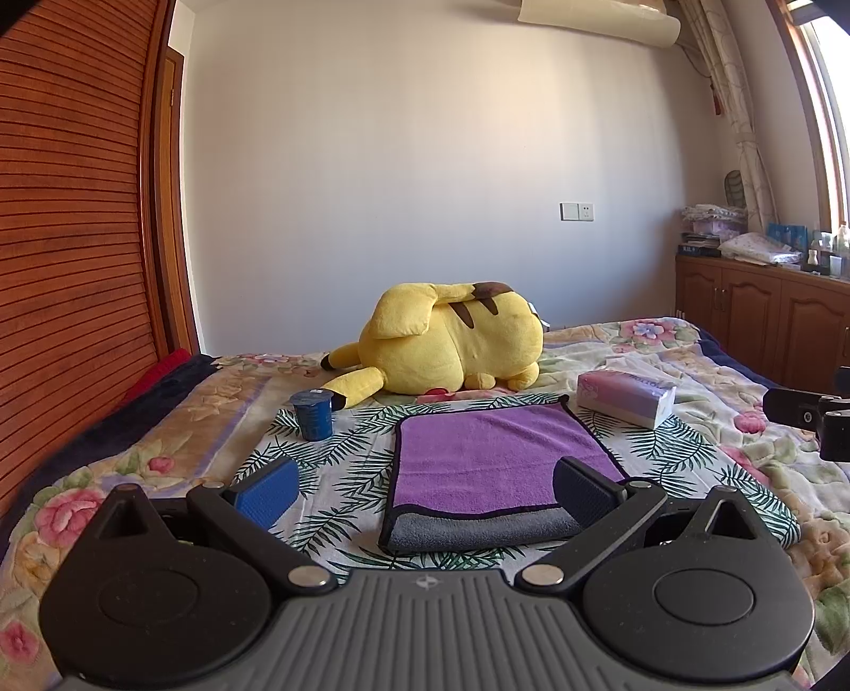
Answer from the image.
> Would the pink tissue pack seen at x=636, y=399 have to move rightward in the image to sit directly above or below the large yellow plush toy seen at x=429, y=337?
A. yes
B. no
B. no
> If the image were flipped top to bottom before planning, on which side, left or right, would the pink tissue pack seen at x=636, y=399 appear?
A. left
B. right
B. right
